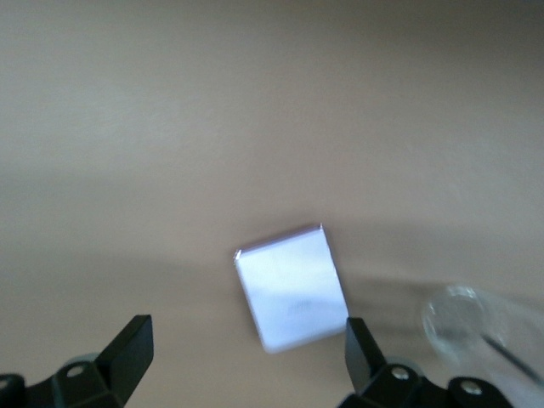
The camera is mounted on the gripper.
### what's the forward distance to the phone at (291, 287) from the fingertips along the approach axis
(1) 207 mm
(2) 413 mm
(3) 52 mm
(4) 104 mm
(4)

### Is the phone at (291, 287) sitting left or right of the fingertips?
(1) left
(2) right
(2)

